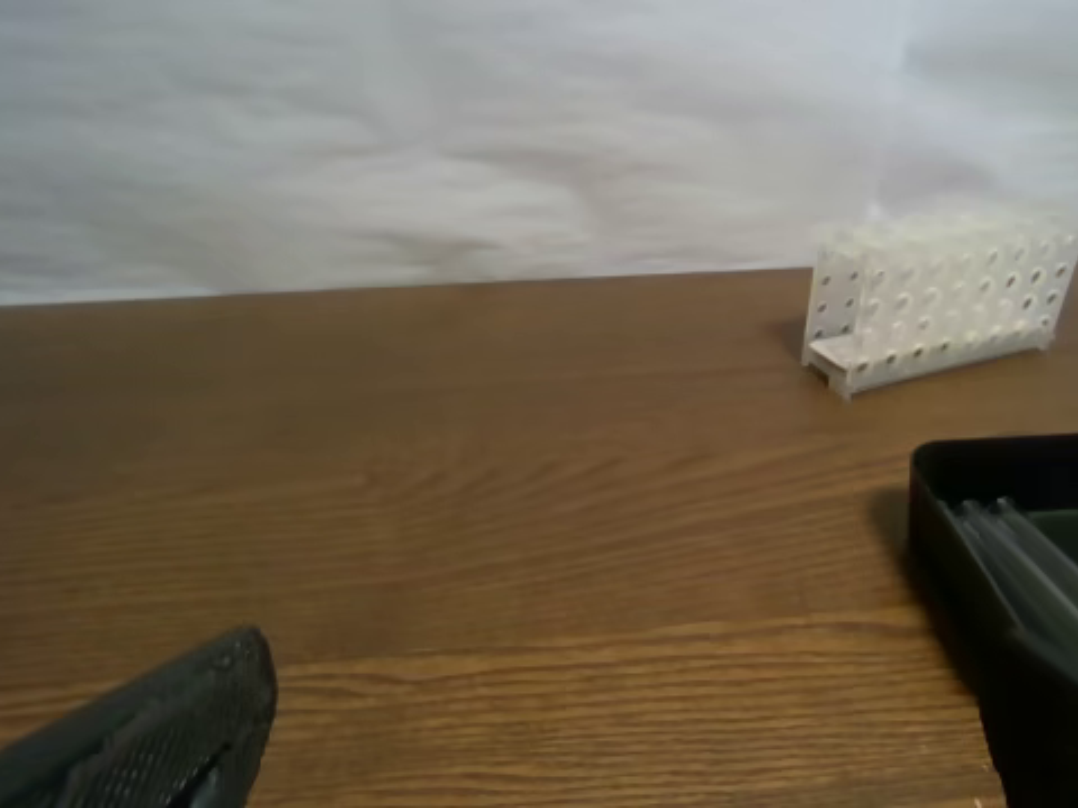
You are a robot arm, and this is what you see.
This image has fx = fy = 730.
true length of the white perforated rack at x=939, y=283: 17.0 centimetres
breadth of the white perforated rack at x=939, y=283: 9.8 centimetres
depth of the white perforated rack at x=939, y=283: 43.7 centimetres
